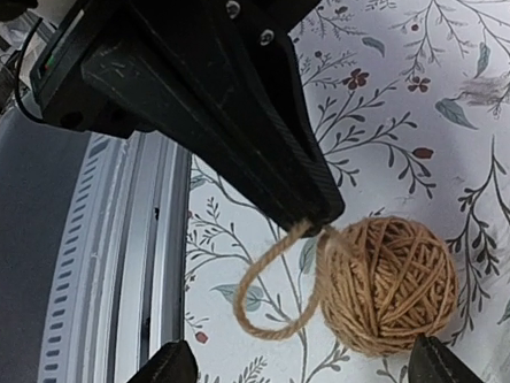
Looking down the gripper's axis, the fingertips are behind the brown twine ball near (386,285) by 30 millimeters.
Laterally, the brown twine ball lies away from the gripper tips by 29 millimeters right.
